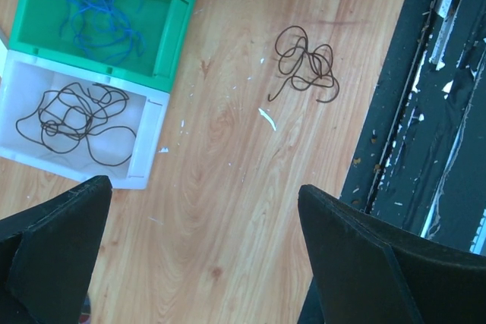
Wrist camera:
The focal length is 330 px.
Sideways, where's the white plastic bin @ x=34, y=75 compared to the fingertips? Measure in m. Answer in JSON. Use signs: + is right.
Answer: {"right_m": -0.210}
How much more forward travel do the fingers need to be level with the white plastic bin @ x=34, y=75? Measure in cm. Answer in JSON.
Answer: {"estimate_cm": 23.2}
